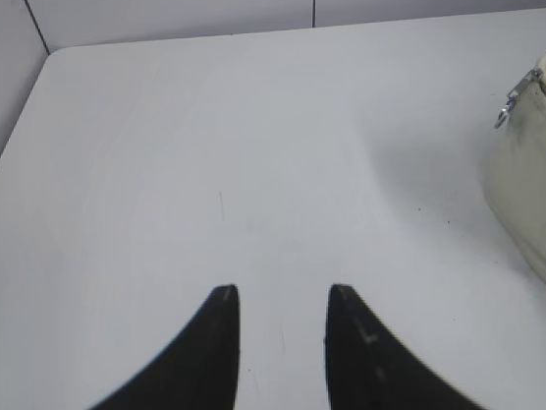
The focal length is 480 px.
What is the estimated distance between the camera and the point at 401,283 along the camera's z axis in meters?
0.409

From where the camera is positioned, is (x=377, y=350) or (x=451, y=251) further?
(x=451, y=251)

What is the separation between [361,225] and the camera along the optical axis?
1.480 feet

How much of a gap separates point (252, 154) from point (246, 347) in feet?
0.719

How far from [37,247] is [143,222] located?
0.321ft

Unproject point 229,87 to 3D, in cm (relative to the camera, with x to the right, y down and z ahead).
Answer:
(-5.5, -14.8, 60.7)

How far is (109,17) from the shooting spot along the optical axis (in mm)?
677

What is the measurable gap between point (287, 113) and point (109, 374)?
0.337 metres

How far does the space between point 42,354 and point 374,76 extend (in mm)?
472

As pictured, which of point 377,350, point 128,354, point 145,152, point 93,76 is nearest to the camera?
point 377,350

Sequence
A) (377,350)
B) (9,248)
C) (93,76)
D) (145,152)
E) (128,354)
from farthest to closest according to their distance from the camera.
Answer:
(93,76) → (145,152) → (9,248) → (128,354) → (377,350)

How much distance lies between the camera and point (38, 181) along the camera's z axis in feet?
1.679

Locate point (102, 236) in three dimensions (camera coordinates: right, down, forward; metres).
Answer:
(-0.161, 0.030, 0.457)

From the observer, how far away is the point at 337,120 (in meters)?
0.554

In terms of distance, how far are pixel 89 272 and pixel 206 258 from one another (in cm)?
10.3

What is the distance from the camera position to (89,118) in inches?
22.80

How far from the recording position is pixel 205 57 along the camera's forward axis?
657mm

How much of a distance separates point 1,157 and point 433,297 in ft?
1.553

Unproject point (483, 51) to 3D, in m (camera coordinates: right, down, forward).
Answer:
(0.274, -0.200, 0.630)

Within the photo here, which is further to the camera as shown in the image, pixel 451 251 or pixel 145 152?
pixel 145 152

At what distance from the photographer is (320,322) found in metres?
0.389

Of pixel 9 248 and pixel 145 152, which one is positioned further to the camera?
pixel 145 152

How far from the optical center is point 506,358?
363 mm
